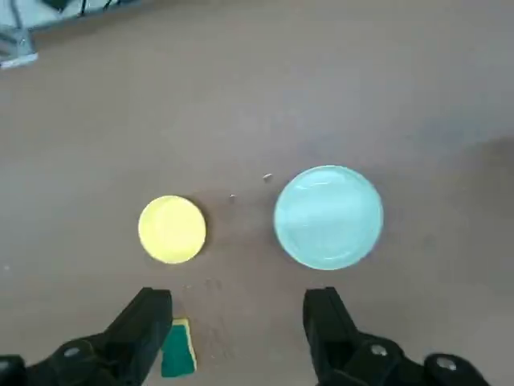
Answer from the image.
If the robot kept only the right half of the image, would the sponge still be visible?
=> no
Would a person facing the camera need to reach to their right to get the sponge?
=> yes
